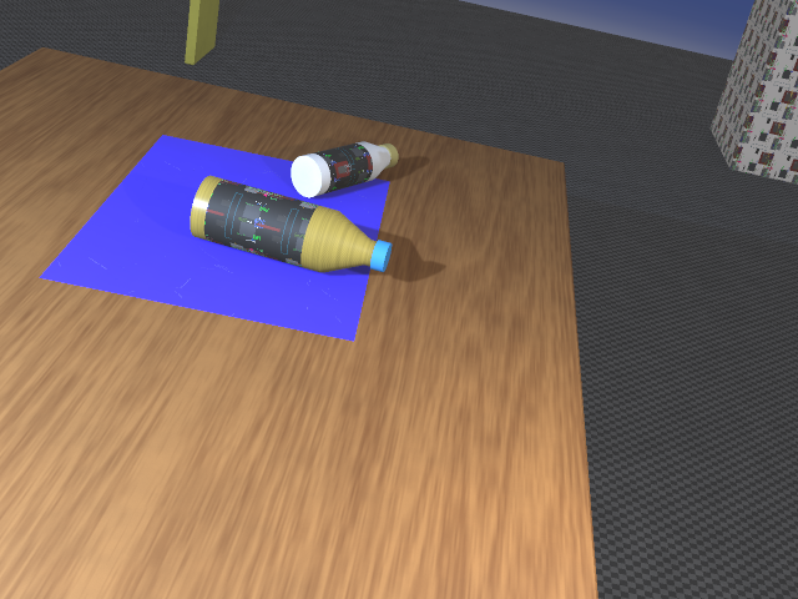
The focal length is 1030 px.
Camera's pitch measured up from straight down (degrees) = 62°
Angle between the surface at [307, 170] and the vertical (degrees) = 0°
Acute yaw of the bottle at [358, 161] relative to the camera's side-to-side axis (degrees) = 51°
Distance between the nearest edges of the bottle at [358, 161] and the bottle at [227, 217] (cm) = 12.1 cm
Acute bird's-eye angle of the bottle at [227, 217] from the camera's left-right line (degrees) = 14°
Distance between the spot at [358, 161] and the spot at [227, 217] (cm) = 25.4 cm
